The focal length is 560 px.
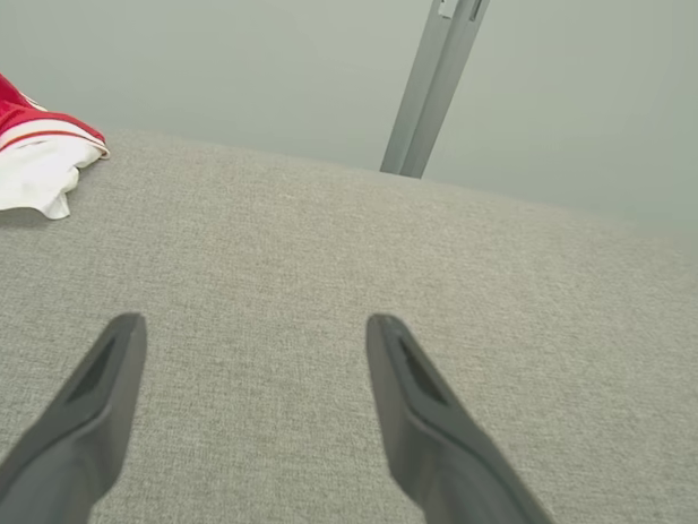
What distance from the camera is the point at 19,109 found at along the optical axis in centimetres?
32.3

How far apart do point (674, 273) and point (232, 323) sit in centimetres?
33.1

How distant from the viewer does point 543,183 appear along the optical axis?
2.564 ft

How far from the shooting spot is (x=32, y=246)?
26.2cm

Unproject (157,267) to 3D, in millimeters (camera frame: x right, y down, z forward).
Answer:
(-99, 2, 276)

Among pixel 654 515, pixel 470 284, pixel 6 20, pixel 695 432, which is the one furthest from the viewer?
pixel 6 20

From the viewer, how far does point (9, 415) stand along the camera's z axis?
183 millimetres

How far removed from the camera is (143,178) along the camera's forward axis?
0.35 m

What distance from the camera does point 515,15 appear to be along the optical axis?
672 millimetres

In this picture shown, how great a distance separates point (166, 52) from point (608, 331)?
564 mm

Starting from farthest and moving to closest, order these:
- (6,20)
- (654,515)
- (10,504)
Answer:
(6,20) → (654,515) → (10,504)

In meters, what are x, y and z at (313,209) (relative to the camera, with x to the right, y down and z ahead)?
(-0.024, -0.035, 0.372)

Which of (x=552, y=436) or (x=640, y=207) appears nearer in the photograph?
(x=552, y=436)

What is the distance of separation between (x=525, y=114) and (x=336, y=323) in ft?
1.78

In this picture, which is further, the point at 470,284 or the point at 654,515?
the point at 470,284

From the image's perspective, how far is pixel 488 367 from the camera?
285mm

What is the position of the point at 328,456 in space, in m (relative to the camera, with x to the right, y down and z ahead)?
(-0.008, 0.077, 0.215)

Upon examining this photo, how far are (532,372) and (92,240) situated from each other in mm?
237

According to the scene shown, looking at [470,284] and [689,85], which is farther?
[689,85]

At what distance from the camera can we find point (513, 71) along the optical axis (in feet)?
2.31

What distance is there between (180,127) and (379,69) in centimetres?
25.7

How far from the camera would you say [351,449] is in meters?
0.22

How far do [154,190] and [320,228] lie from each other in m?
0.11
